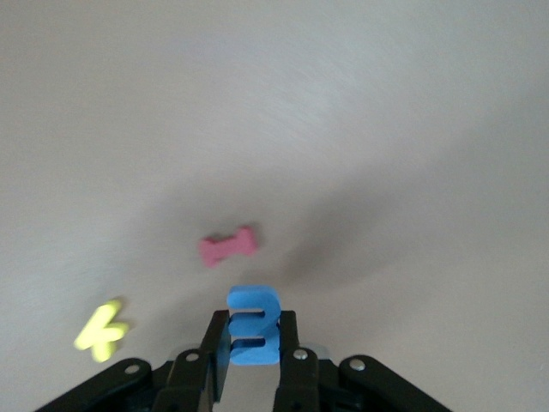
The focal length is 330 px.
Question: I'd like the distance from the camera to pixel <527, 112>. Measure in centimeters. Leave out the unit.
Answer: 17.6

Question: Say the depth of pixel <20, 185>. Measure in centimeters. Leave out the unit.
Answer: 18.7

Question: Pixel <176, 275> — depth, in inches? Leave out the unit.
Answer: 7.7

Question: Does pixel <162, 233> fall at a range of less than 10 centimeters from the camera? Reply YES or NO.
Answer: NO.

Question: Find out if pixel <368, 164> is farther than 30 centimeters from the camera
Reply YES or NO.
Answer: NO.

